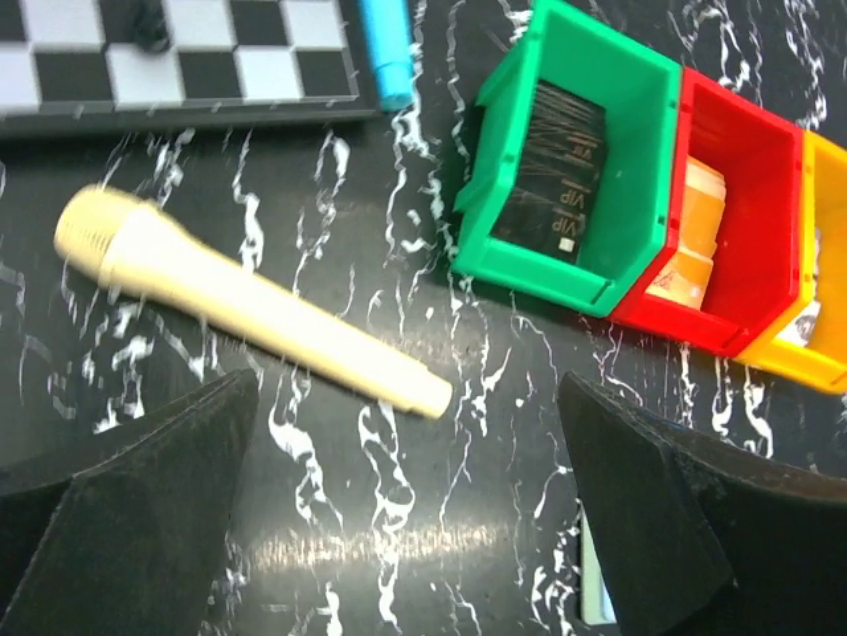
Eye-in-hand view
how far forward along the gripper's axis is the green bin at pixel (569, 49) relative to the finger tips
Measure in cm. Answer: Approximately 29 cm.
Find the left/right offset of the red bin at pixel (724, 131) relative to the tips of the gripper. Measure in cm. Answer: From here, 24 cm to the right.
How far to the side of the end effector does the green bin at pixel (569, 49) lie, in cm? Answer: Roughly 11 cm to the right.
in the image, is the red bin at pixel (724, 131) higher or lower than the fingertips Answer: In the image, the red bin at pixel (724, 131) appears higher than the fingertips.
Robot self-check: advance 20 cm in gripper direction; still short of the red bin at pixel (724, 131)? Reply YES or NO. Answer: YES
